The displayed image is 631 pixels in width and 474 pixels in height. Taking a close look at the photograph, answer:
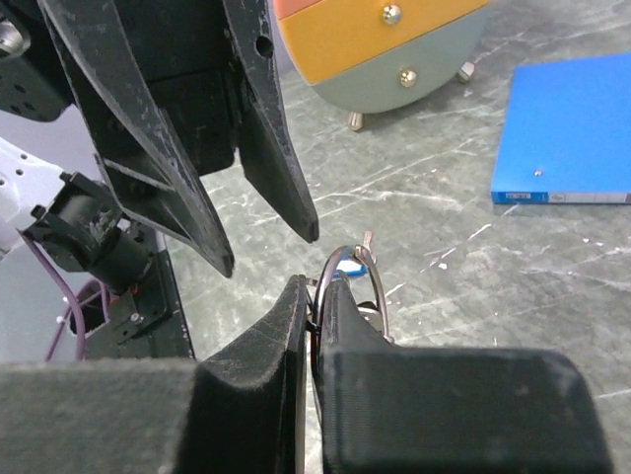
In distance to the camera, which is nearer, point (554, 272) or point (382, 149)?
point (554, 272)

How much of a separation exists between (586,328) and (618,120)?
0.218m

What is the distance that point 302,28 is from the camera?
45.4cm

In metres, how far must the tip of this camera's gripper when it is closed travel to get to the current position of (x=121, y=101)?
0.096

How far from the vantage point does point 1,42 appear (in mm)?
254

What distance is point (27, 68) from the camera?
0.829ft

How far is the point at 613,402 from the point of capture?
0.273 meters

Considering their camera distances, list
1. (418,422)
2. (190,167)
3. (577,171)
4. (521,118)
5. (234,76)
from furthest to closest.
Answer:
(521,118)
(577,171)
(234,76)
(190,167)
(418,422)

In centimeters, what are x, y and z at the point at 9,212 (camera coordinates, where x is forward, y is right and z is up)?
(43.0, -29.7, 2.4)

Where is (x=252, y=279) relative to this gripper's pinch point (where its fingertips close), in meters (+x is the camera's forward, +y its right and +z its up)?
(0.330, -0.072, -0.029)

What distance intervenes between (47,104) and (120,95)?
0.159 meters

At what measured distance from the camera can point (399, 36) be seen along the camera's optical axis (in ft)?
1.528

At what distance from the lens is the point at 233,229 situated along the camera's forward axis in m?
0.548

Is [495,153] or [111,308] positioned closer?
[495,153]

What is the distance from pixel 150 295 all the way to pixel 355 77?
1.156 ft

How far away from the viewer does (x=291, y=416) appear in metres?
0.065

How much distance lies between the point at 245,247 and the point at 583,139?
376 mm

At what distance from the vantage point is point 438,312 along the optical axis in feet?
1.197

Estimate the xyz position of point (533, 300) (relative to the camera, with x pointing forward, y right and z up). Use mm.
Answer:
(337, 178, -52)

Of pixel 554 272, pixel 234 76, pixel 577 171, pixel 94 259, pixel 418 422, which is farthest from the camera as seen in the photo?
pixel 94 259

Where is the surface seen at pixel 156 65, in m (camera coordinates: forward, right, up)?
(0.183, -0.067, 0.072)

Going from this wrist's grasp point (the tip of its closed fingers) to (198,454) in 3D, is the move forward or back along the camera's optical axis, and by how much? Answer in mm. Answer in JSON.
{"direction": "back", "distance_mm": 114}

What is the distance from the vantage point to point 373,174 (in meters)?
0.506

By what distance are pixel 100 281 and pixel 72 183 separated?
0.160m

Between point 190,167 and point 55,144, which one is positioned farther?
point 55,144

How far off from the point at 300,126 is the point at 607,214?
416mm

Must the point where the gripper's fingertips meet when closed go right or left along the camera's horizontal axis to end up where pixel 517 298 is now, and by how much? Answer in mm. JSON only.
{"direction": "right", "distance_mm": 164}
